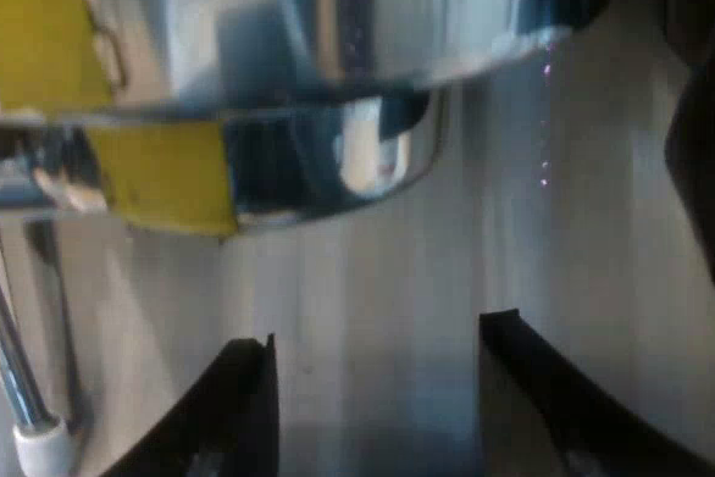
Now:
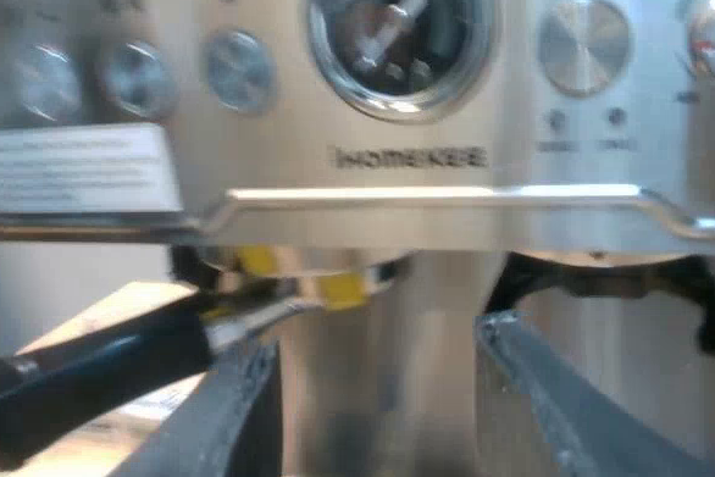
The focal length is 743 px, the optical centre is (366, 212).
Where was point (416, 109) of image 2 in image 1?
out of view
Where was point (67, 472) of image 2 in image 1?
out of view
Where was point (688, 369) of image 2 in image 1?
out of view
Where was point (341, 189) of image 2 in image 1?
out of view
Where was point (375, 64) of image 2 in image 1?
out of view
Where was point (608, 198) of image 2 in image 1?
out of view
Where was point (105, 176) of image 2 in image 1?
out of view
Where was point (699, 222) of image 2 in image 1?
out of view
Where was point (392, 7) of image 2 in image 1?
out of view
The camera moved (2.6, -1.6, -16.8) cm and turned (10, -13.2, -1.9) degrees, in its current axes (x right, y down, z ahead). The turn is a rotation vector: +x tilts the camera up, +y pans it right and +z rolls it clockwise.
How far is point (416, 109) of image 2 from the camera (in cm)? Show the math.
Same point in image 1: out of view, so can't triangulate
Depth by eye: about 18.6 cm
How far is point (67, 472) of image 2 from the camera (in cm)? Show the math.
Same point in image 1: out of view, so can't triangulate
Depth by eye: about 50.3 cm
